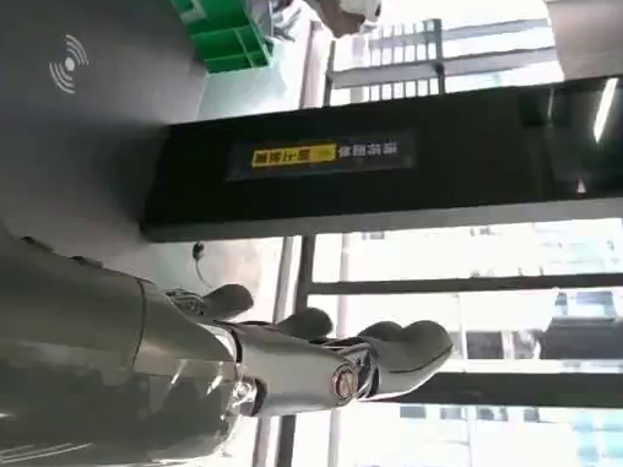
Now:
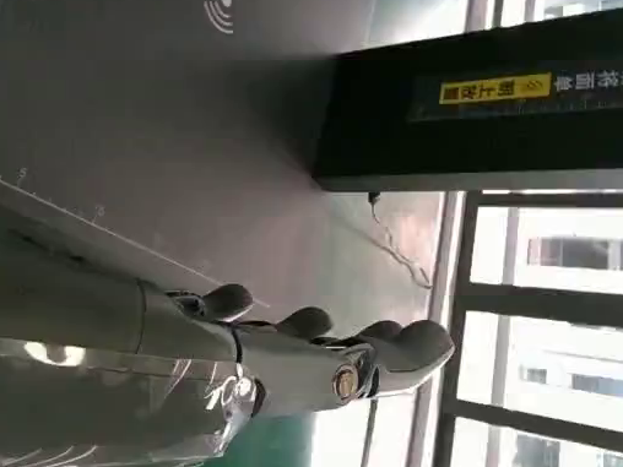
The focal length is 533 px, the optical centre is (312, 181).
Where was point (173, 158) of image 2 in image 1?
[10, 192]
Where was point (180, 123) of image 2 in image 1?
[19, 162]
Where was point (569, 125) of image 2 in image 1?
[348, 181]
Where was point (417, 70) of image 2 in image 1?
[236, 139]
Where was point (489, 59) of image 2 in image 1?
[292, 132]
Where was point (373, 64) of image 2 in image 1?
[199, 134]
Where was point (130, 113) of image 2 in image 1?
out of view
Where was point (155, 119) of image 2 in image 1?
out of view
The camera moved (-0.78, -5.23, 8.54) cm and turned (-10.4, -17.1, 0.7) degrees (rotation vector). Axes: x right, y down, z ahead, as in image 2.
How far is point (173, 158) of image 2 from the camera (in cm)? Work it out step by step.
Same point in image 1: (10, 192)
Lens distortion: small
Without the rotation = (10, 192) rotated by (10.4, 17.1, -0.7) degrees = (192, 100)
Parallax in y = 100 - 158 = -58 px
Pixels from centre = 100 - 181 = -81 px
Depth = (focal length * move down - pixels from centre * move ahead) / parallax = (533 * (-5.23) - (-81) * 8.54) / (-58) = (-2787.59 - (-691.74)) / (-58) = -2095.85 / (-58) = 36.1 cm
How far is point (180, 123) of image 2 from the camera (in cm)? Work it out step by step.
Same point in image 1: (19, 162)
Lens distortion: small
Without the rotation = (19, 162) rotated by (10.4, 17.1, -0.7) degrees = (197, 72)
Parallax in y = 72 - 123 = -51 px
Pixels from centre = 72 - 181 = -109 px
Depth = (focal length * move down - pixels from centre * move ahead) / parallax = (533 * (-5.23) - (-109) * 8.54) / (-51) = (-2787.59 - (-930.86)) / (-51) = -1856.73 / (-51) = 36.4 cm
